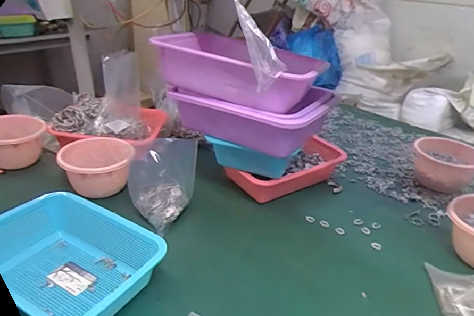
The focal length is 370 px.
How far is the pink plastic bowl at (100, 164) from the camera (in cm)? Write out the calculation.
Edge pixels: (55, 158), (132, 158)
True size ≈ 16.2 cm
Apparent size = 132 - 55 = 77 px
Depth = focal length * true size / apparent size = 370 * 16.2 / 77 = 77.8 cm
